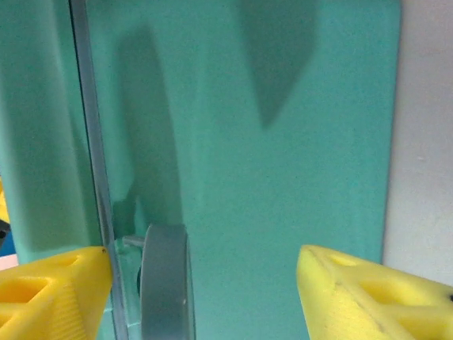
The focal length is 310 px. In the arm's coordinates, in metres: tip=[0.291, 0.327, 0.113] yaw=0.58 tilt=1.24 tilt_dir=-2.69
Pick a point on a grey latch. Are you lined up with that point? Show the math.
Grey latch: pixel (164, 276)
Where the gripper would land if lowered straight down: (436, 206)
Offset right in the image ≈ 0.015 m (measured parallel to the ground, though from here the point appears left of the landing spot)
Offset up in the image ≈ 0.012 m (measured parallel to the ground, though from here the point appears below the landing spot)
Image right, in the arm's axes = (cos(yaw), sin(yaw)) = (cos(0.58), sin(0.58)) = (0.836, 0.548)
Image up, in the arm's axes = (-sin(yaw), cos(yaw)) = (-0.548, 0.836)
Move = offset right × image right + offset up × image up = 0.015 × (0.836, 0.548) + 0.012 × (-0.548, 0.836) = (0.006, 0.018) m
New position = tip + move = (0.291, 0.327) + (0.006, 0.018) = (0.297, 0.345) m
Distance to move = √(0.006² + 0.018²) = 0.019 m
Lined up (within 0.02 m)? 0.019 < 0.02, so yes
